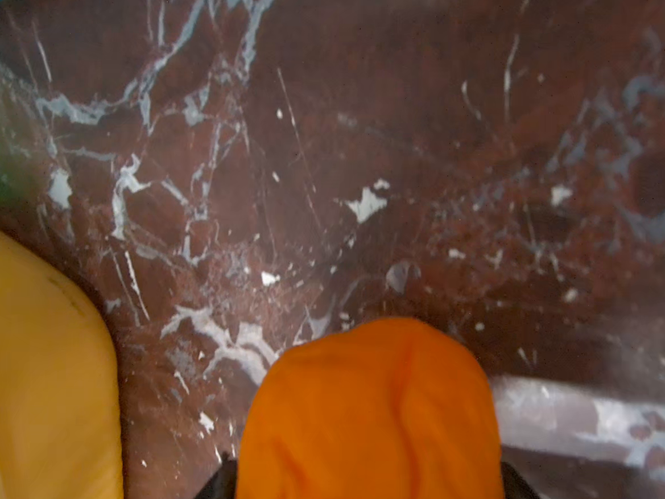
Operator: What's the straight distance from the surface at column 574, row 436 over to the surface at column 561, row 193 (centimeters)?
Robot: 6.8
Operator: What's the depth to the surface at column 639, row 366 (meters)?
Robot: 0.092
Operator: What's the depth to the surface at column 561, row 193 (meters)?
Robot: 0.089
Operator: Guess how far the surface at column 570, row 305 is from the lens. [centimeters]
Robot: 9.6
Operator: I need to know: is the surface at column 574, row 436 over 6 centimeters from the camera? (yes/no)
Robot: Yes
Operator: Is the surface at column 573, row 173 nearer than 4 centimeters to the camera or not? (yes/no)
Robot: No
